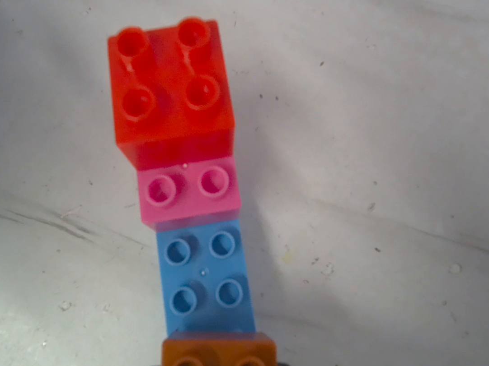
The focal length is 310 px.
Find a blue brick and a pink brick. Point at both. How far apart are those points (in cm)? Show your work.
Blue brick: pixel (203, 266), depth ~ 10.6 cm
Pink brick: pixel (188, 195), depth ~ 9.2 cm
Gap in the image plane ~ 2.3 cm
Depth gap = 10.6 - 9.2 = 1.4 cm
Total distance = sqrt(gap in the image plane**2 + depth gap**2) = sqrt(2.3**2 + 1.4**2) = 2.7 cm
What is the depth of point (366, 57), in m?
0.147
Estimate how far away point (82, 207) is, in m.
0.135
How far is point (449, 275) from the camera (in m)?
0.129
